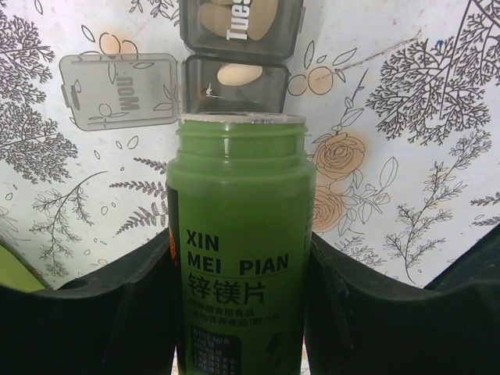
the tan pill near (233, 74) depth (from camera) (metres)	0.12
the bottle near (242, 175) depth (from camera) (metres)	0.08
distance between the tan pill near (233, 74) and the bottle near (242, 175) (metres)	0.06
